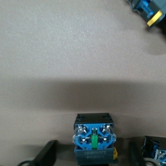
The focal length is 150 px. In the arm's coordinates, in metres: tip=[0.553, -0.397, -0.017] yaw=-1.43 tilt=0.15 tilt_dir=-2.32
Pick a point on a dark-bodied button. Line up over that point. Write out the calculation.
Dark-bodied button: at (92, 140)
Spot straight below the gripper: (92, 146)
Error right in the image ≈ 0.000 m
Error up in the image ≈ 0.029 m
Image right, in the arm's axes = (cos(yaw), sin(yaw)) = (cos(-1.43), sin(-1.43)) = (0.140, -0.990)
Image up, in the arm's axes = (-sin(yaw), cos(yaw)) = (0.990, 0.140)
Move = error right × image right + error up × image up = 0.000 × (0.140, -0.990) + 0.029 × (0.990, 0.140) = (0.029, 0.004) m
Target = tip + move = (0.553, -0.397) + (0.029, 0.004) = (0.582, -0.393) m
Length of the move = √(0.029² + 0.004²) = 0.029 m
Lined up before moving (within 0.02 m)? 0.029 ≥ 0.02, so no
